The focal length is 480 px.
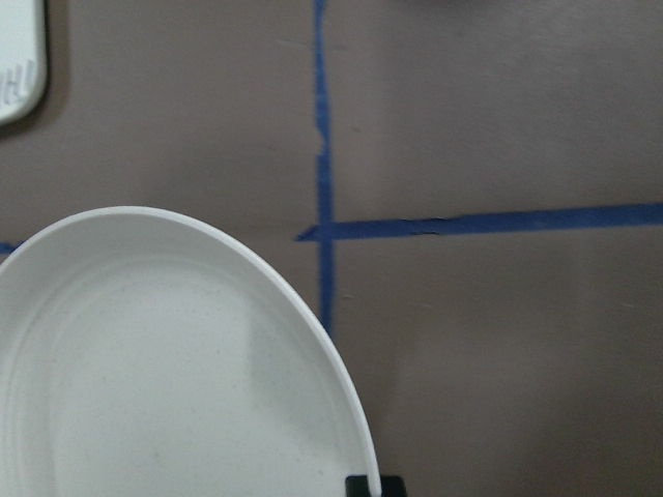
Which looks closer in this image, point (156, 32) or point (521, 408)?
point (521, 408)

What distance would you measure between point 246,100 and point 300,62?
0.042 m

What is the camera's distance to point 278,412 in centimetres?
18.3

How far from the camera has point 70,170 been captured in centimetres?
35.1

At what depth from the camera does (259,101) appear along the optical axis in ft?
0.977

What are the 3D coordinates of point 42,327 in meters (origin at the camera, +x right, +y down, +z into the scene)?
(-0.130, 0.036, 0.214)

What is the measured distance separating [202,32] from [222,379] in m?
0.236

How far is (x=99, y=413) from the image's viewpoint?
214 mm

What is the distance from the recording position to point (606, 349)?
0.222 metres

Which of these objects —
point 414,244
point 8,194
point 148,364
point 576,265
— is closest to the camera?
point 148,364

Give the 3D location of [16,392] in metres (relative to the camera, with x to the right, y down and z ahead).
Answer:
(-0.147, 0.068, 0.221)

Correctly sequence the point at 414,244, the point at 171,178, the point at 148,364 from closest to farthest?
the point at 148,364 < the point at 414,244 < the point at 171,178

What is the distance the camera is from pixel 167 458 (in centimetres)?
20.1

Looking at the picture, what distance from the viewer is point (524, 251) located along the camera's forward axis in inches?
9.37

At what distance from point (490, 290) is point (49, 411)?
0.721 feet

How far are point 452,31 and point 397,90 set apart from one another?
0.042 m

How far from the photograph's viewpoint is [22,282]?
0.661ft

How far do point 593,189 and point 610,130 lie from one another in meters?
0.029

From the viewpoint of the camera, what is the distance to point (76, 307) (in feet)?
0.689

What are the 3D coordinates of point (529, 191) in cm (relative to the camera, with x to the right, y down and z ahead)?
(9.8, -2.8, 23.9)

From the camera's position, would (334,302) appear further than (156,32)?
No

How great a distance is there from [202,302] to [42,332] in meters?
0.083

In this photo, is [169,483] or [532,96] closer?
[169,483]
